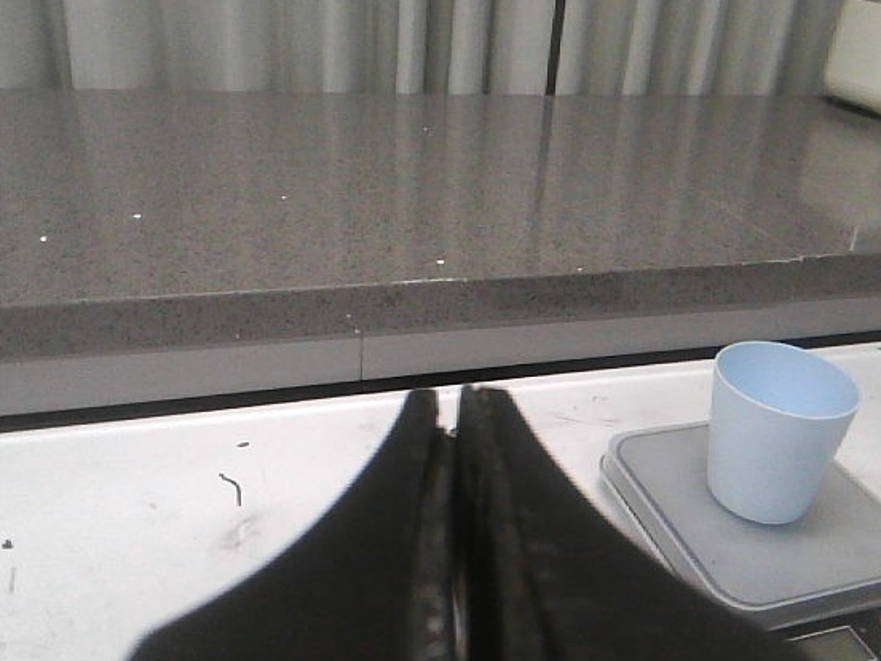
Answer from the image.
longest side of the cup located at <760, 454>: 0.10 metres
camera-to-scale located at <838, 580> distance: 0.42 metres
